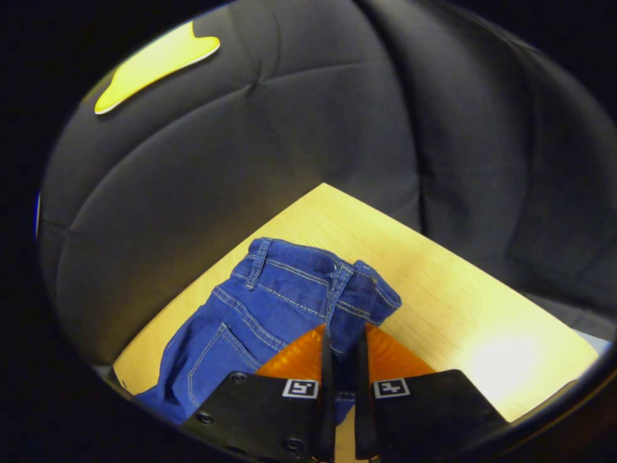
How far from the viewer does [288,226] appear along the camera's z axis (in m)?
0.34

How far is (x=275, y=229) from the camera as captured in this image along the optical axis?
0.35 metres

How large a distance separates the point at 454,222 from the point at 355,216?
11.26 inches

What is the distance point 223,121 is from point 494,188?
19.68 inches

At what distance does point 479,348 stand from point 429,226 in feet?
1.35

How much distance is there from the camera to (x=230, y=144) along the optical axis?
0.26 m

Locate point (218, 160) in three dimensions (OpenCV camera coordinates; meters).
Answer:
(-0.134, -0.115, 0.262)

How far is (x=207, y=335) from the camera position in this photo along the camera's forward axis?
0.552 ft

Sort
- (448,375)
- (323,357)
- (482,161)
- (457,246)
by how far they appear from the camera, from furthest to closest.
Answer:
1. (457,246)
2. (482,161)
3. (323,357)
4. (448,375)

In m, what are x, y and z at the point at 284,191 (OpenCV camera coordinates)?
(-0.044, -0.080, 0.360)

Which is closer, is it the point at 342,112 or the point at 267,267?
the point at 267,267

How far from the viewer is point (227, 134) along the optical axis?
0.24 metres

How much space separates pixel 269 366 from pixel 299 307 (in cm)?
8.8

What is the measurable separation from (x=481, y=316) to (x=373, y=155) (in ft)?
1.23

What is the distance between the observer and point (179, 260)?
320 millimetres

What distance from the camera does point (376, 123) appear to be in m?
0.34

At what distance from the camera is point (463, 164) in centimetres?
30.4

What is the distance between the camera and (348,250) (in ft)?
0.80

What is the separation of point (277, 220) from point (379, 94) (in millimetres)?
348

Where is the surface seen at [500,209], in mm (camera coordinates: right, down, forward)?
(400, -57, 288)

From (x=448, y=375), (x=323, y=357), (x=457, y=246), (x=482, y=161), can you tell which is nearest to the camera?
(x=448, y=375)

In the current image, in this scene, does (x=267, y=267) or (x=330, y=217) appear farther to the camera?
(x=330, y=217)
